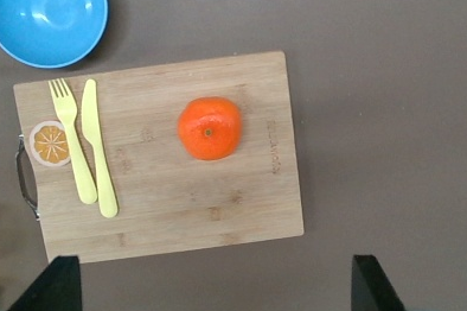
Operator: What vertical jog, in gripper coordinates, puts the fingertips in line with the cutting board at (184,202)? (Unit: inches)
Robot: Go 4.4in down.
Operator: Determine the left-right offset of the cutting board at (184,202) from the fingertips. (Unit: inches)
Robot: Around 2.7in to the left.
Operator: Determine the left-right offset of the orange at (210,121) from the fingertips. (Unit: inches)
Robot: Around 1.2in to the left.
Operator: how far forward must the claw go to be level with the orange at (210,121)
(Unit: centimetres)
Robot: Around 34.0cm forward.
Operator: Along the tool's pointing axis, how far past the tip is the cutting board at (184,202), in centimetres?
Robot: Close to 40.5cm.
